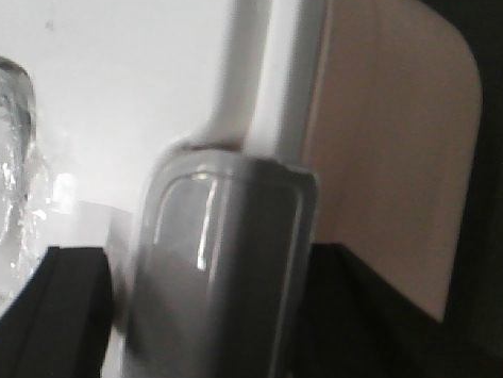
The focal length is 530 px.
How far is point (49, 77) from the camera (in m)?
0.151
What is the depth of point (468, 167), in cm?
17.8
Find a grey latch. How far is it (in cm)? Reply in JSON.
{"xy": [221, 273], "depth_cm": 8.6}
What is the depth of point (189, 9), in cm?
10.3
